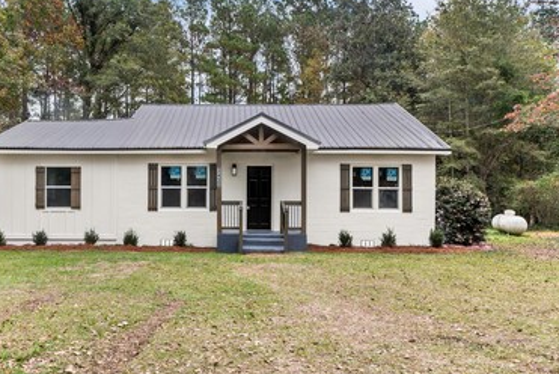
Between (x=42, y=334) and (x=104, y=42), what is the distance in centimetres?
2003

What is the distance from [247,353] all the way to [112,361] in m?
1.34

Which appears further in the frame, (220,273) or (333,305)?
(220,273)

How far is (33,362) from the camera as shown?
3.88m

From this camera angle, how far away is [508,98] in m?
20.1

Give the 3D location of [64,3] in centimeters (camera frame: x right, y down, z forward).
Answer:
(-1114, -943, 2061)

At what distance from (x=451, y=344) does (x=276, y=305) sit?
2335 mm

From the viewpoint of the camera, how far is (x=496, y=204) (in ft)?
66.9

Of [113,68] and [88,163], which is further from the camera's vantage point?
[113,68]

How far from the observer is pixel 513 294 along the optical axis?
7.06 meters

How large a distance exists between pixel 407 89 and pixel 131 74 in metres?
15.0

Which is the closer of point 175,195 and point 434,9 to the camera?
point 175,195

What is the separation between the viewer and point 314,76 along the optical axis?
83.2ft

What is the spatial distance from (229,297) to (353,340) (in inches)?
88.1

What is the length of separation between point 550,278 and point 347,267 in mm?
3753

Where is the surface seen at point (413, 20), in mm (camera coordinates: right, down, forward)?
(7925, -10005, 25499)

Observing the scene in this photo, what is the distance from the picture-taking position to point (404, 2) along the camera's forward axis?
85.4 feet

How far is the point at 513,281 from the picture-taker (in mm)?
8052

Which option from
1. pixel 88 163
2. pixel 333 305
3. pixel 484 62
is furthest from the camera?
pixel 484 62

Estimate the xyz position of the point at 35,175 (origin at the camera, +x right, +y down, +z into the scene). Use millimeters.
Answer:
(-7000, -328, 11476)

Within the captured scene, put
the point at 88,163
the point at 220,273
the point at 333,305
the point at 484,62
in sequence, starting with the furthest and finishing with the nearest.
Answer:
the point at 484,62, the point at 88,163, the point at 220,273, the point at 333,305

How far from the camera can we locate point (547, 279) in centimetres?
819

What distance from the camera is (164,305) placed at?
587 cm
